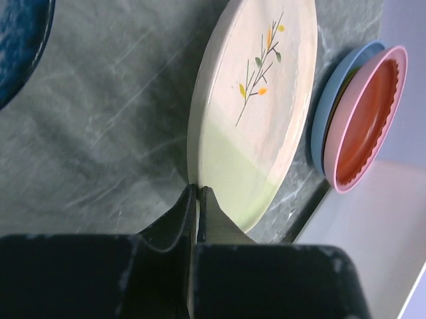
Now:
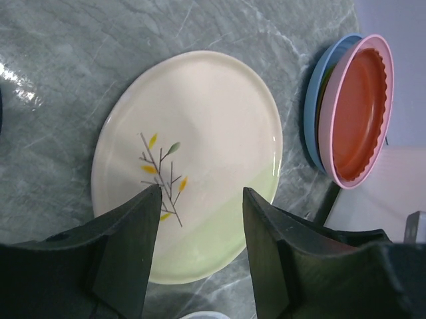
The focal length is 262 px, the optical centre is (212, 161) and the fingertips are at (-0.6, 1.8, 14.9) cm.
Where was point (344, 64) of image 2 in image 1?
[372, 67]
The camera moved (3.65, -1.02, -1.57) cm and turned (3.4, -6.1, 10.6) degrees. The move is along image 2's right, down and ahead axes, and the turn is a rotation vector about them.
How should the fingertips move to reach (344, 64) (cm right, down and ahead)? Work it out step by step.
In image 1: (372, 67)
Lens distortion: small
Corrected for the turn = (372, 67) rotated by (-3.4, 6.1, -10.6) degrees = (388, 47)
Disparity in x = 388 − 344 = 44 px
Pixels from centre = 388 − 212 = 176 px
Depth = (focal length × move right − pixels from centre × move ahead) / disparity = (262 × 3.65 − 176 × (-1.57)) / 44 = (956.3 − (-276.32)) / 44 = 1232.62 / 44 = 28.0 cm
Right of the camera ≈ 14.4 cm
Down from the camera ≈ -10.5 cm
From the fingertips = (right, down, depth) − fingertips = (14.4, -10.5, 28.0) − (-0.6, 1.8, 14.9) = (15.0, -12.3, 13.1) cm
If I closed now, would that point be between the fingertips? no
